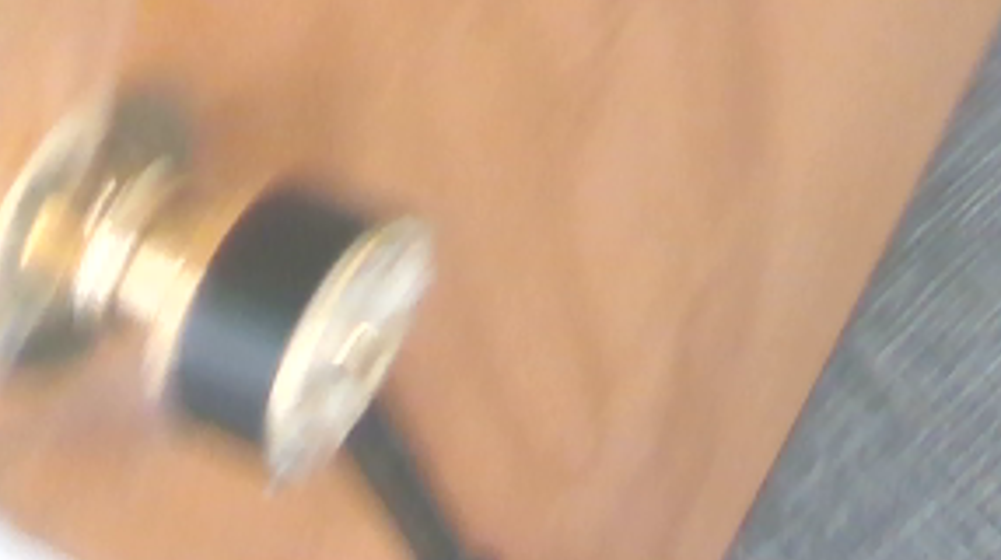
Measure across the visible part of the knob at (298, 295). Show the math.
Physical span ≈ 4.7 cm
Endpoints: (224, 436), (345, 207)
Span in the image = √((345 - 224)² + (436 - 207)²) = 259 px
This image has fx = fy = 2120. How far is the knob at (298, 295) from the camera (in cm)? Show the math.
Depth = focal length × physical span / span in the image = 2120 × 4.7 / 259 = 38.5 cm
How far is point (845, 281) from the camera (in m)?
1.280
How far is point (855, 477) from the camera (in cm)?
133.1
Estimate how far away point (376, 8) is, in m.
0.480
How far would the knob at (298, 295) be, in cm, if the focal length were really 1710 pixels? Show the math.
Depth = focal length × physical span / span in the image = 1710 × 4.7 / 259 = 31.0 cm
